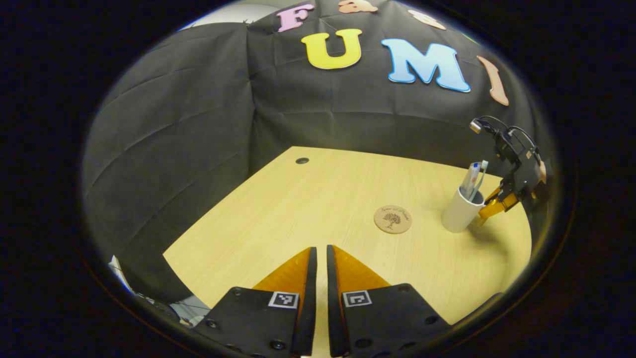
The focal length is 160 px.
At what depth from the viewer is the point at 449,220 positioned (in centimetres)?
26.7

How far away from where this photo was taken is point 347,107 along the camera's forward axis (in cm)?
68.2

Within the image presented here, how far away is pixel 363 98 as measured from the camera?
62.8 centimetres

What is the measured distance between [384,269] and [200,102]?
1042 mm

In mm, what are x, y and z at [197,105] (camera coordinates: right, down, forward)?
(-627, -445, 547)

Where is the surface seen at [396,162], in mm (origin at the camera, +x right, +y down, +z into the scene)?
(329, -84, 602)

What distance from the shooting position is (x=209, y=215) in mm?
390

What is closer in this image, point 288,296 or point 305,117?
point 288,296

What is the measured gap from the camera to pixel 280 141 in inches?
36.95

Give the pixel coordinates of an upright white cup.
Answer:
(456, 217)

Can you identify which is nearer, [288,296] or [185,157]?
[288,296]

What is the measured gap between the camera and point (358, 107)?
0.660 metres

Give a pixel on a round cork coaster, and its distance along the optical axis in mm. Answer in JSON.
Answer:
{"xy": [392, 219], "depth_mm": 333}

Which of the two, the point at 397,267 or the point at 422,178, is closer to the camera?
the point at 397,267

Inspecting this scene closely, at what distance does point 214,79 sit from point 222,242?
92.7 cm

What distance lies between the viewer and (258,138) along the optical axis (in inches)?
39.38

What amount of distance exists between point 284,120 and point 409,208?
818 millimetres

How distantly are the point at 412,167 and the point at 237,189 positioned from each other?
67.9cm

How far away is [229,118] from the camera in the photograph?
78.0 cm
